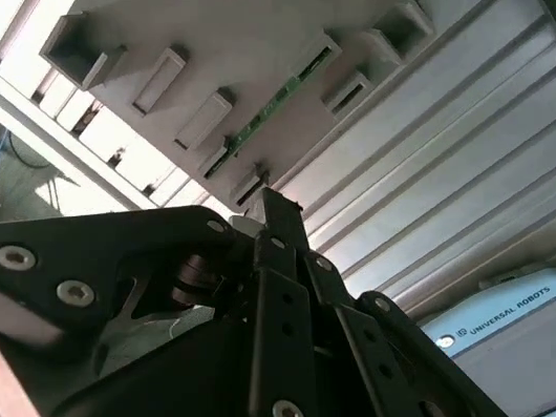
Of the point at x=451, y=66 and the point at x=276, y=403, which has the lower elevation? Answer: The point at x=451, y=66
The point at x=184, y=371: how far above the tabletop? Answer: About 29.2 cm
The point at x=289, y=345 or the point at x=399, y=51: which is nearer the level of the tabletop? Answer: The point at x=399, y=51
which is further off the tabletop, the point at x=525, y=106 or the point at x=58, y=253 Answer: The point at x=58, y=253
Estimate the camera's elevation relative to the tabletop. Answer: About 34.2 cm
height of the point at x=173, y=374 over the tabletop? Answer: About 29.3 cm
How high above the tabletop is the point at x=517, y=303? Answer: About 3.9 cm
